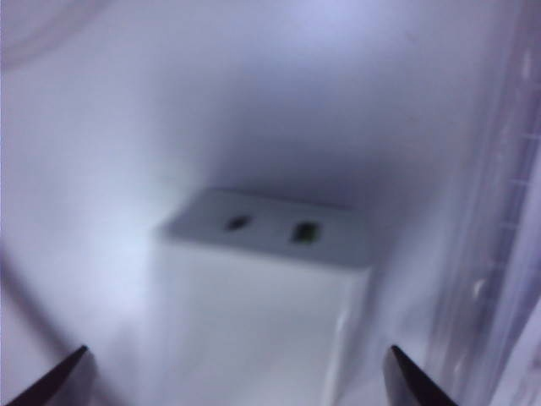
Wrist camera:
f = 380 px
Is the spot at column 516, row 174 less than 5 centimeters out from the lens? (Y/N) N
What is the range offset of the spot at column 8, row 266 behind the spot at column 410, row 222? 2.7 centimeters
distance from the spot at column 516, row 174 to the spot at column 522, row 117? 1.3 centimeters
If you stretched a string from the spot at column 353, row 344 straight to the spot at column 410, row 222, how long would it be? 4.3 centimeters
what's the real distance the spot at column 107, row 334 to the spot at column 8, row 266 3.9 centimeters
